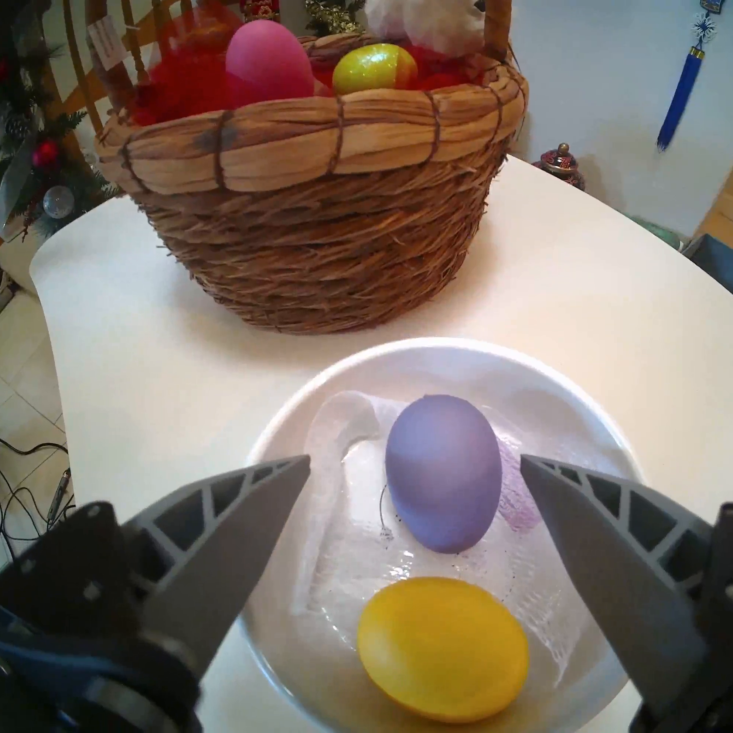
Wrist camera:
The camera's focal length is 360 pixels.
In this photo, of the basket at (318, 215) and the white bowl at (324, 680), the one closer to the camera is the white bowl.
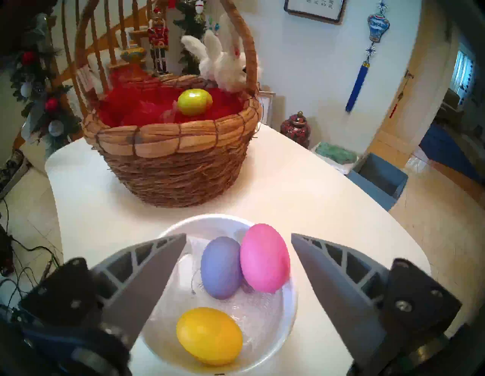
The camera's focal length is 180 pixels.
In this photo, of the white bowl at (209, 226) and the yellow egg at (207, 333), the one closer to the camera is the yellow egg.
